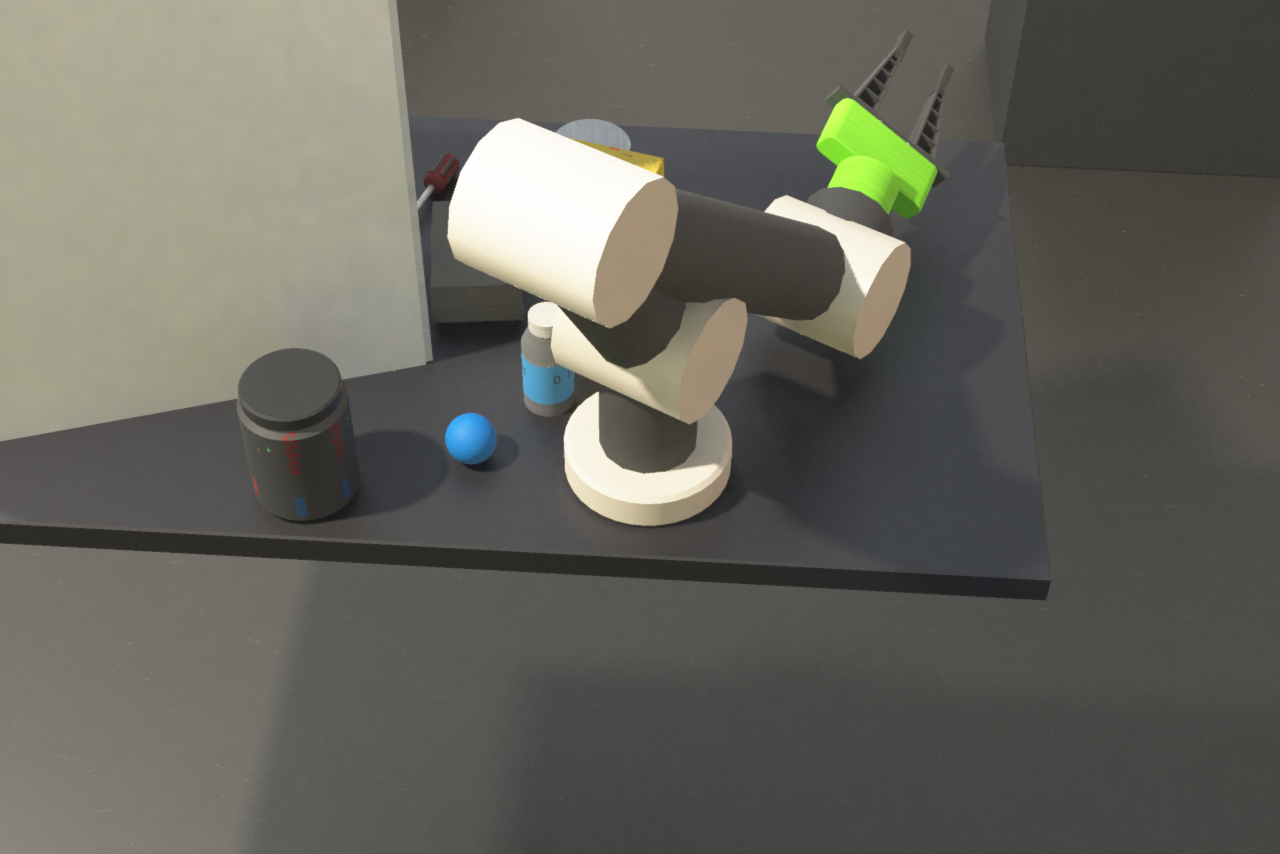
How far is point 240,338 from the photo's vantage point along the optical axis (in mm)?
1596

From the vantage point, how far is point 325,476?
1515 mm

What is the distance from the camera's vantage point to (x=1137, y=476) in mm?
2743

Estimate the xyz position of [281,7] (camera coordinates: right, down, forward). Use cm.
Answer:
(-26.0, -30.5, 137.8)

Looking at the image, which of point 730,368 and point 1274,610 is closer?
point 730,368

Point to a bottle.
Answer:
(540, 367)

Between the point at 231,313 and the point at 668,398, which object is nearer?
the point at 668,398

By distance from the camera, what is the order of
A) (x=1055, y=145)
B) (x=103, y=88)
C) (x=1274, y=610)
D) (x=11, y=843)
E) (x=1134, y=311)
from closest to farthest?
1. (x=103, y=88)
2. (x=11, y=843)
3. (x=1274, y=610)
4. (x=1134, y=311)
5. (x=1055, y=145)

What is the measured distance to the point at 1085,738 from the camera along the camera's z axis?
243.5cm

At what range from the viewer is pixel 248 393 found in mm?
1479

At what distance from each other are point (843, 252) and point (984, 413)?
0.194 meters

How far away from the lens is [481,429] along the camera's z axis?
1.568m

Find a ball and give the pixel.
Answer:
(470, 438)

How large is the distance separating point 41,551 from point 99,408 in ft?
3.621

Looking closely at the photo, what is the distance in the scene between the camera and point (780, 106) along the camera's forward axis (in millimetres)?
3330

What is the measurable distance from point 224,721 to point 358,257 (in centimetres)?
106.3

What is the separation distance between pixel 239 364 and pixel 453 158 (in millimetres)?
343

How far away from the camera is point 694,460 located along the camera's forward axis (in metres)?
1.552

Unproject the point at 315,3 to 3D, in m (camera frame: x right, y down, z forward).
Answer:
(-0.237, -0.309, 1.383)
